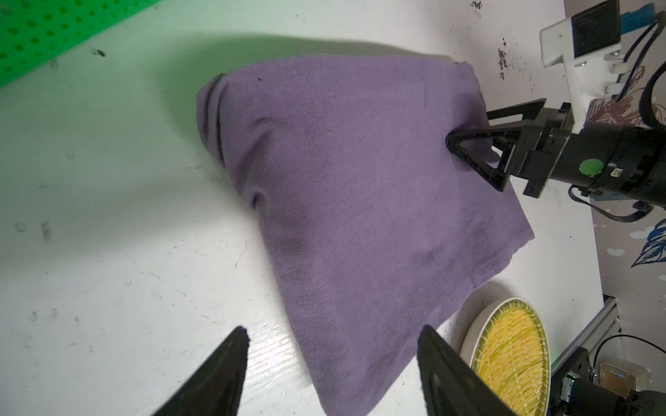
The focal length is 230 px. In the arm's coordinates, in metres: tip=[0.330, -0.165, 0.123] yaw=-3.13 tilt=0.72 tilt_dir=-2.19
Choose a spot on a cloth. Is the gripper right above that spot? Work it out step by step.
Cloth: pixel (359, 198)
Where the gripper would land: (266, 282)
Gap right in the picture ≈ 0.066 m
Gap up in the picture ≈ 0.064 m
Picture right, in the arm's axes = (cos(yaw), sin(yaw)) = (cos(-3.13), sin(-3.13)) = (-1.000, -0.012)
Picture up, in the arm's axes = (-sin(yaw), cos(yaw)) = (0.012, -1.000)
Move = gap right × picture right + gap up × picture up = 0.066 × (-1.000, -0.012) + 0.064 × (0.012, -1.000) = (-0.065, -0.065) m
New position = tip + move = (0.330, -0.165) + (-0.065, -0.065) = (0.265, -0.230) m
Distance to move = √((-0.065)² + (-0.065)²) = 0.092 m
Lined up (within 0.02 m)? 0.092 ≥ 0.02, so no
